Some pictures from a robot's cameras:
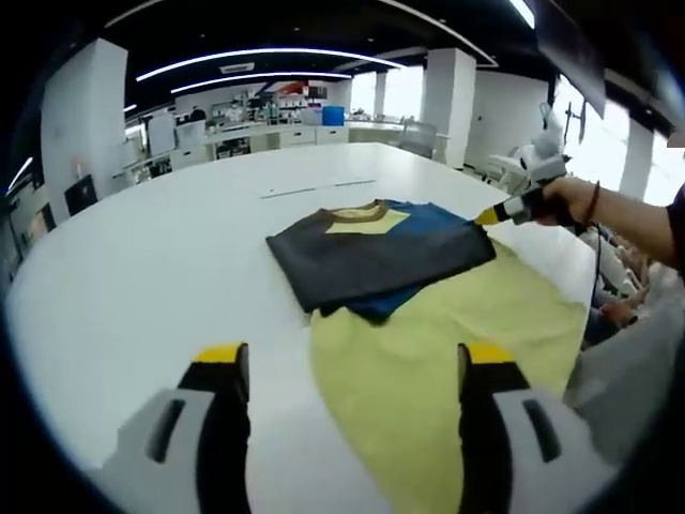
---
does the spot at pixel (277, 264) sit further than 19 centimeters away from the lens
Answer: yes
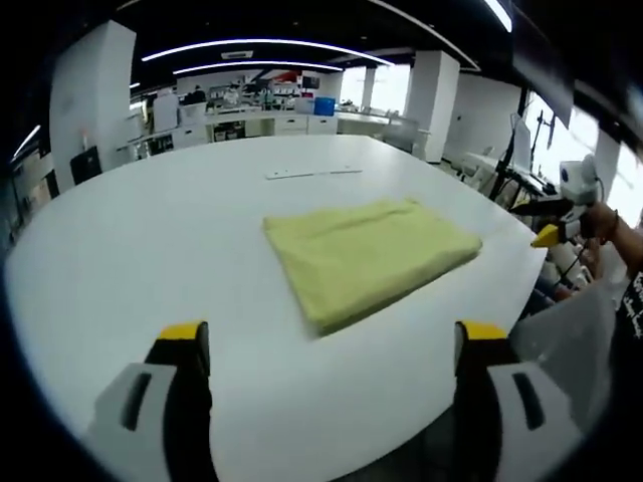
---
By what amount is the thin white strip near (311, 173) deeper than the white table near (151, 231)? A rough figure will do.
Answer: 28 centimeters
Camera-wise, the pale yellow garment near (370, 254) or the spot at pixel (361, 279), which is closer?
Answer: the spot at pixel (361, 279)
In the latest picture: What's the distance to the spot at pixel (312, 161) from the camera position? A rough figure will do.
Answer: 69 centimeters
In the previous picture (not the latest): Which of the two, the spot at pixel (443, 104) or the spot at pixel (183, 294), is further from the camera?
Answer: the spot at pixel (443, 104)
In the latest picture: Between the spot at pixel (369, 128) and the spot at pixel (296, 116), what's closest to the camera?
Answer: the spot at pixel (296, 116)
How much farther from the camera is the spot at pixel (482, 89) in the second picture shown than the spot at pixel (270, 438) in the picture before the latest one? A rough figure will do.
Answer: 269 centimeters
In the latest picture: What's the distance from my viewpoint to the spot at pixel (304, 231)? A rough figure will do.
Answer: 35 centimeters
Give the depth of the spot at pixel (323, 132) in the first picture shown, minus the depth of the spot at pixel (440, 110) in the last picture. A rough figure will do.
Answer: -106 centimeters
